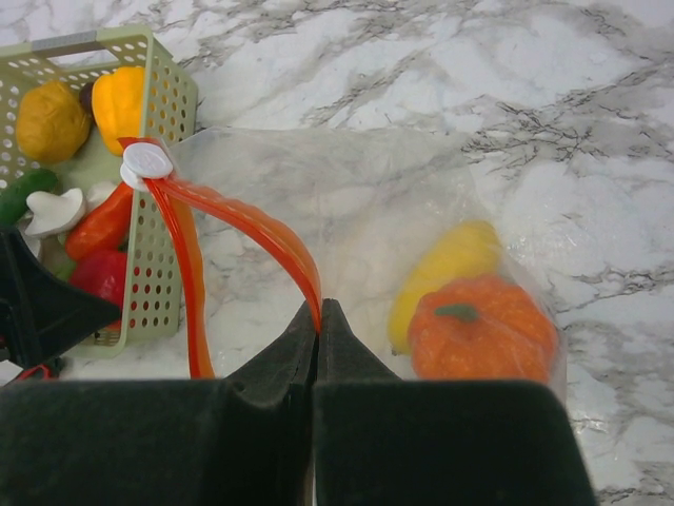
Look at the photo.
The actual length of the yellow pepper @ (118, 97) is close to 3.1 inches.
Of the yellow fruit @ (448, 264) and the yellow pepper @ (118, 97), the one sitting further away is the yellow pepper.
The distance from the camera to the orange-red zipper @ (253, 227) is 5.5 inches.
